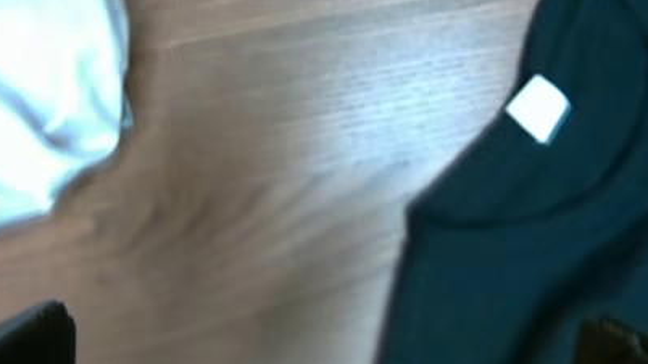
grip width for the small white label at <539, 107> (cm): 3.1
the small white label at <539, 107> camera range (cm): 30.8
